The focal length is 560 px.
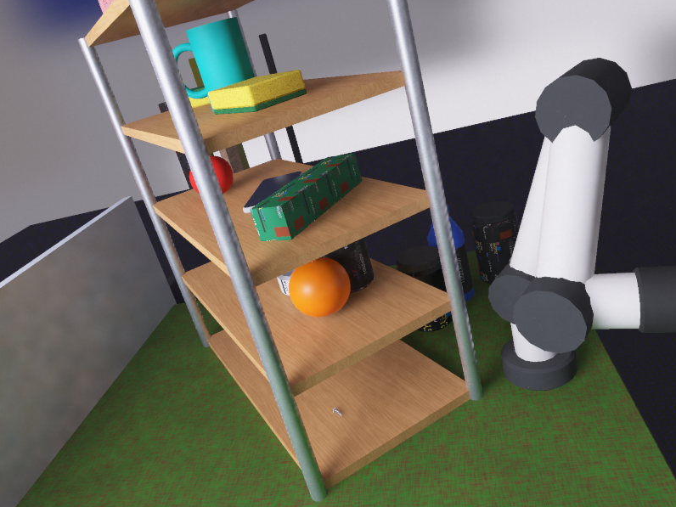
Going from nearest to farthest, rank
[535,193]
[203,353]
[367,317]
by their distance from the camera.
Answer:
1. [535,193]
2. [367,317]
3. [203,353]

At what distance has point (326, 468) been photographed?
69.2 centimetres

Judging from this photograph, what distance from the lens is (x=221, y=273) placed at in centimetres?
99.2

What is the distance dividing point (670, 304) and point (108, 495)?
733 mm

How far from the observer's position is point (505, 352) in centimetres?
77.8

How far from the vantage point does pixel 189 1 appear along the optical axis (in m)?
0.625

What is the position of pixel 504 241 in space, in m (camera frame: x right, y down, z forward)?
(0.290, -0.021, 0.977)

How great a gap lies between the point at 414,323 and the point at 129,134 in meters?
0.532

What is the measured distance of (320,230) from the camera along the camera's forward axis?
63.6 cm

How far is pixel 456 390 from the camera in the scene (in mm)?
763

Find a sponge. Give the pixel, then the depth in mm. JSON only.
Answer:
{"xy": [257, 92], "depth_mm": 608}

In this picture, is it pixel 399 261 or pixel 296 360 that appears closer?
pixel 296 360

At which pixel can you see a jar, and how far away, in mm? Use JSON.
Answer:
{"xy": [493, 237], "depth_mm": 975}

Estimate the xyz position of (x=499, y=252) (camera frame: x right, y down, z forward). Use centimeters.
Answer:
(28.5, -0.1, 98.5)

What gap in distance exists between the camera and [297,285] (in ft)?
2.351

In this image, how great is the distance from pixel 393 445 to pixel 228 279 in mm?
408

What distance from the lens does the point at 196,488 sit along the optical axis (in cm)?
73.9

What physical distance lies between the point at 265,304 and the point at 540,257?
0.409 m

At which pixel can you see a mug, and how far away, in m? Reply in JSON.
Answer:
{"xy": [217, 55], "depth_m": 0.695}

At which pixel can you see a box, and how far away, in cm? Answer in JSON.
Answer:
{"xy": [306, 198], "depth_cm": 65.7}

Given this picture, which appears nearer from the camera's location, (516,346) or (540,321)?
(540,321)
